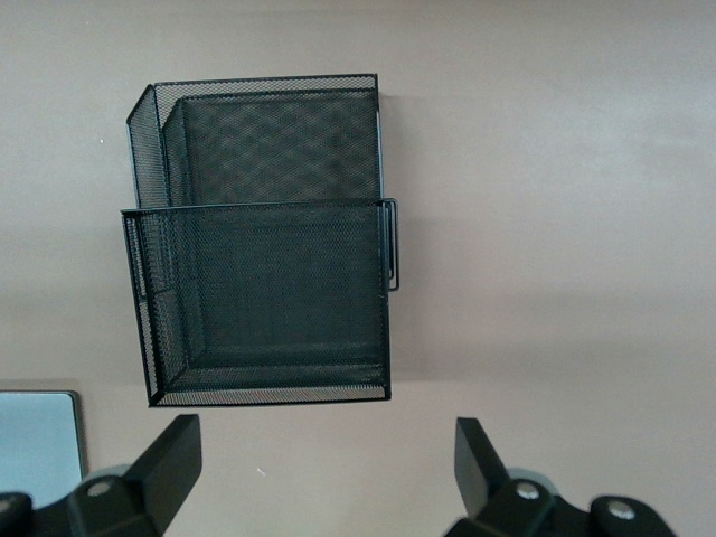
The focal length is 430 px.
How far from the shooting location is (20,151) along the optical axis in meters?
0.543

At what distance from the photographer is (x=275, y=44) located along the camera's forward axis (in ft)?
1.706

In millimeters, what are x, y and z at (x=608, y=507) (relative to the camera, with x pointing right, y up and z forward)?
(56, -54, 98)

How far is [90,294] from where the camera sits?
1.879ft

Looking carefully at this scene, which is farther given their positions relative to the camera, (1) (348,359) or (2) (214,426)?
(2) (214,426)

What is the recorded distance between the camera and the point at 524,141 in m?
0.534

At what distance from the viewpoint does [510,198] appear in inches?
21.48

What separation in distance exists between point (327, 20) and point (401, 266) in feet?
1.025

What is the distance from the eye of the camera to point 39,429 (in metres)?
0.600

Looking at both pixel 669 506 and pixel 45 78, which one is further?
pixel 669 506

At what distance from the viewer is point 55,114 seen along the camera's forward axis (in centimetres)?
53.5

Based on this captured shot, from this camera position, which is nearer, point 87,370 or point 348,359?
point 348,359

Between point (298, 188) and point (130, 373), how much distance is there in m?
0.344

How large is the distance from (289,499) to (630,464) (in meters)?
0.486

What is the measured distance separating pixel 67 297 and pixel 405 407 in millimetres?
479

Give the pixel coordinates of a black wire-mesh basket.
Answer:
(270, 242)

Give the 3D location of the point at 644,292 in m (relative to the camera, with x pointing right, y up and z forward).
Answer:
(0.373, -0.029, 0.563)

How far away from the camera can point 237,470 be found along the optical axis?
0.612m
